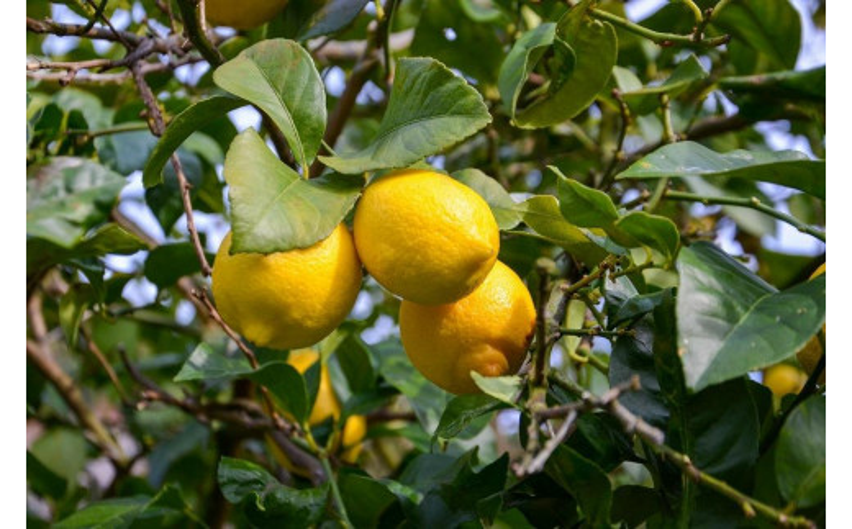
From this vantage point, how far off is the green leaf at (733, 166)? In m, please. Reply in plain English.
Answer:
The green leaf at (733, 166) is at a depth of 0.662 m.
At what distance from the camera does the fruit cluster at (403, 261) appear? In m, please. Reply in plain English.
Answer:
The distance between the lens and the fruit cluster at (403, 261) is 0.677 m.
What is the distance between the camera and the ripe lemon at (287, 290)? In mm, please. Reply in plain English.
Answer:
The ripe lemon at (287, 290) is at a depth of 683 mm.
